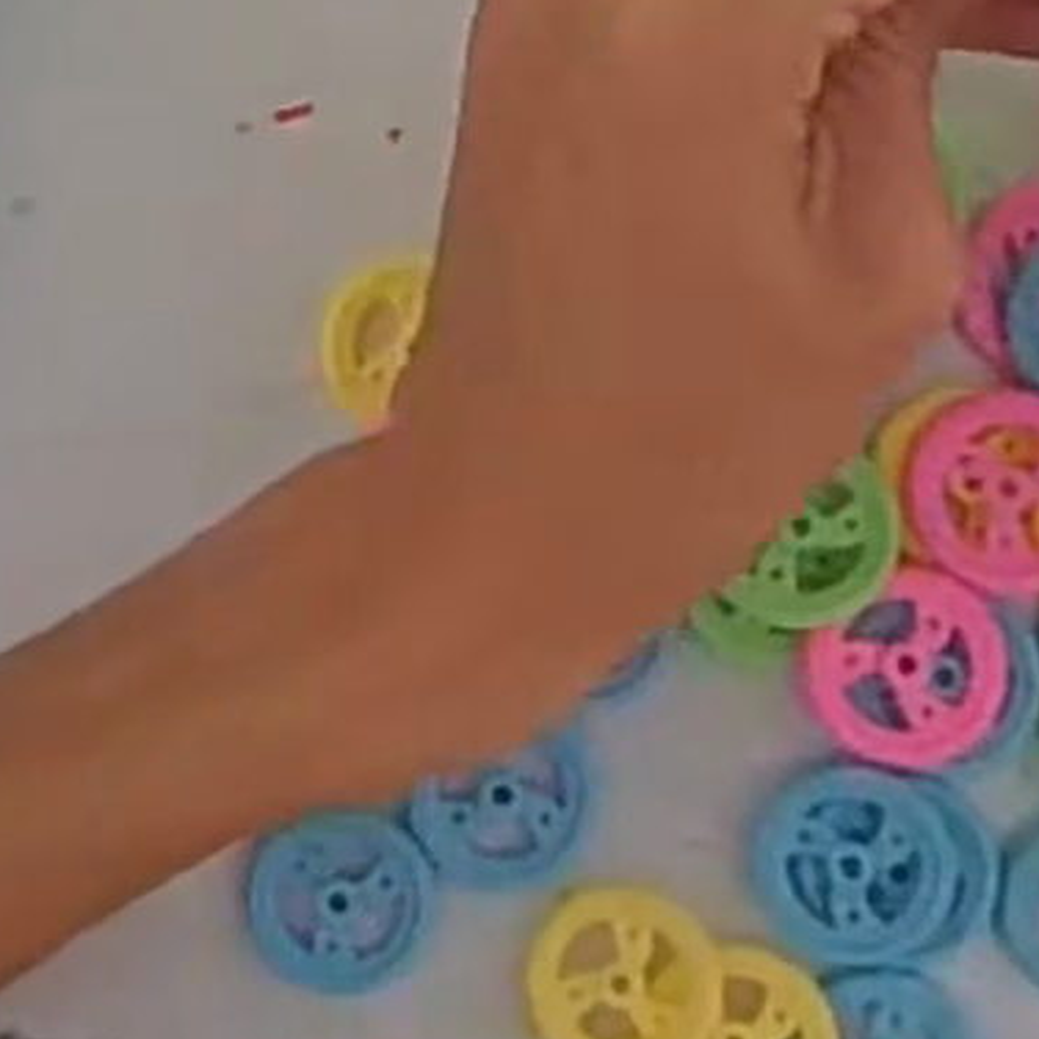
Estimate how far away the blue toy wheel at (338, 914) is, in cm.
33.8
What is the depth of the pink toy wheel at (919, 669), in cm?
32.6
